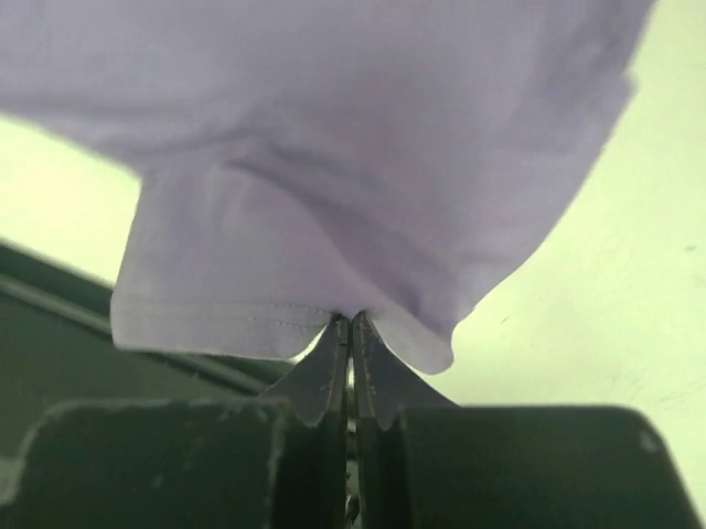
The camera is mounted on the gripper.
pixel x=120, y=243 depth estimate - 26 cm
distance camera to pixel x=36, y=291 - 27 cm
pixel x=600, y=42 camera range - 22 cm
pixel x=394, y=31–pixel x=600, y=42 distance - 11 cm
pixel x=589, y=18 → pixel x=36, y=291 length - 36 cm
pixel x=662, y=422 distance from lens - 30 cm
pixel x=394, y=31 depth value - 22 cm
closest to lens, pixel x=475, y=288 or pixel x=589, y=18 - pixel x=589, y=18
